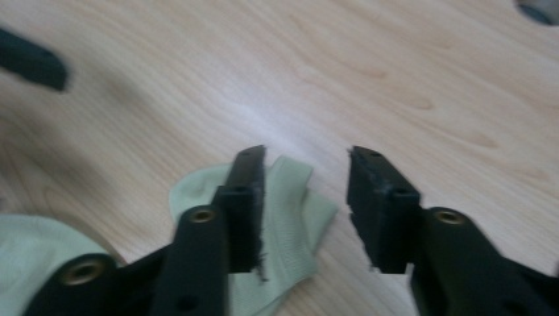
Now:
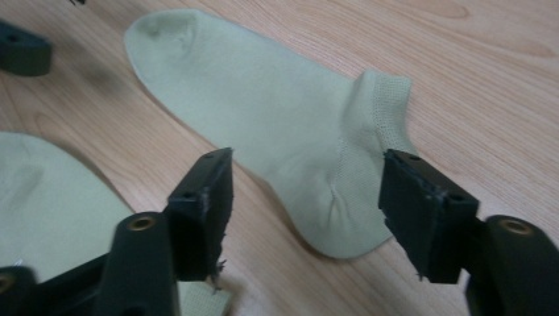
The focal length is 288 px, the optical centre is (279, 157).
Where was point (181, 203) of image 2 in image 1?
on the gripper
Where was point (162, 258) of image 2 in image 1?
on the gripper
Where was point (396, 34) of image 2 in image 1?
[375, 122]
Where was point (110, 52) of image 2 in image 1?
[117, 126]
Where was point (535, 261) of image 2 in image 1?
on the gripper
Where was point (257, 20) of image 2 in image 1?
[256, 102]
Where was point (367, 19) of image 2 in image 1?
[351, 106]
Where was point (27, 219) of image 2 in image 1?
hidden
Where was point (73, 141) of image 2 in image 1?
[84, 218]
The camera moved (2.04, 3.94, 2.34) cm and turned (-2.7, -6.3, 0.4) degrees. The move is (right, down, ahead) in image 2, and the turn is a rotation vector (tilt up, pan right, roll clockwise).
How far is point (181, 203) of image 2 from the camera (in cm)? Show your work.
In image 1: it moves with the camera, so can't triangulate
Depth ≈ 6.8 cm
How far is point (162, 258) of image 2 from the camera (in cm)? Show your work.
In image 1: it moves with the camera, so can't triangulate
Depth ≈ 5.5 cm
